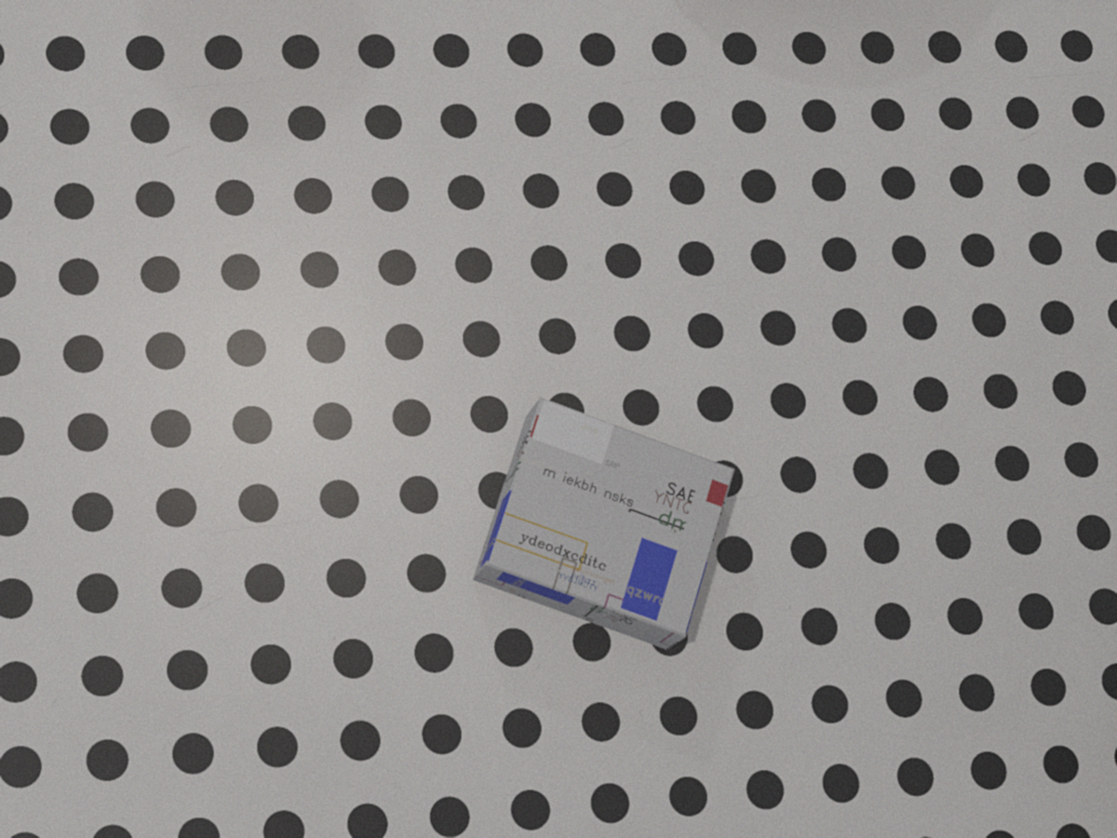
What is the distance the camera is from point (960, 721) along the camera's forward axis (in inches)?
38.29

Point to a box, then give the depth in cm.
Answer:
(604, 524), 93.2 cm

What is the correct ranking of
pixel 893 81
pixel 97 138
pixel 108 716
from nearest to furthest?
pixel 108 716, pixel 97 138, pixel 893 81

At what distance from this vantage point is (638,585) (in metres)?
0.93

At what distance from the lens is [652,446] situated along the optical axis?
3.101ft

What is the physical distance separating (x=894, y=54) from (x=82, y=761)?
1.521 ft

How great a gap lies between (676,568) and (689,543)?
12 mm

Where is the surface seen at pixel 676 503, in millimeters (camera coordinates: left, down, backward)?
(-46, 33, -941)

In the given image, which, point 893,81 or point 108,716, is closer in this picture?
point 108,716

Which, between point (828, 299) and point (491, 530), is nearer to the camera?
point (491, 530)

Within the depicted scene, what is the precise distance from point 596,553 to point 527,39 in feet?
0.76

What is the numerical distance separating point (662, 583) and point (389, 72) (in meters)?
0.24

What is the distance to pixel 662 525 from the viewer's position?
3.074ft

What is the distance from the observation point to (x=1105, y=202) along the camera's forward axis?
1055 millimetres

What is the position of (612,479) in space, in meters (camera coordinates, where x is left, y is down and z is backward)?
(-0.021, 0.024, -0.937)

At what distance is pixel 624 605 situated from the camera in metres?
0.92

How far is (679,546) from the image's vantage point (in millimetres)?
936

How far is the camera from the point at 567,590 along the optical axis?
0.92 meters
